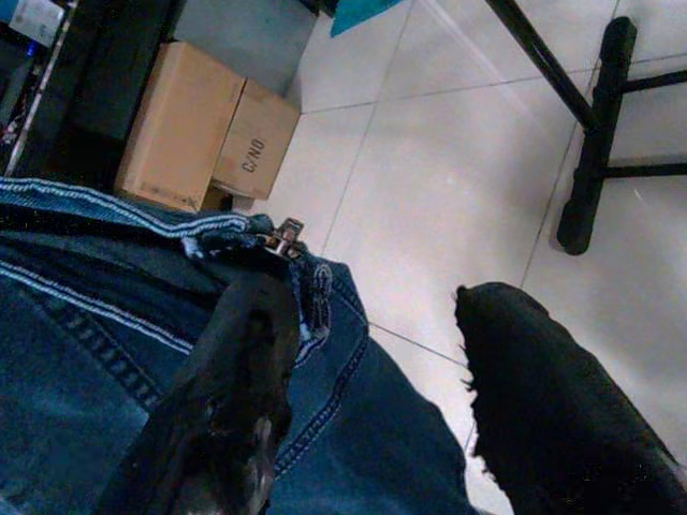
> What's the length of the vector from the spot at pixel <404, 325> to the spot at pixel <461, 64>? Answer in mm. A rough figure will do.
612 millimeters
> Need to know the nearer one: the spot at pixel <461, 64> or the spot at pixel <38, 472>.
the spot at pixel <38, 472>
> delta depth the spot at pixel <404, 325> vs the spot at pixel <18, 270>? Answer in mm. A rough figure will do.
779 millimeters
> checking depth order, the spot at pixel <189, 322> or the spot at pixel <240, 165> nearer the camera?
the spot at pixel <189, 322>
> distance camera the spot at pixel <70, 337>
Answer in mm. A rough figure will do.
121 millimeters
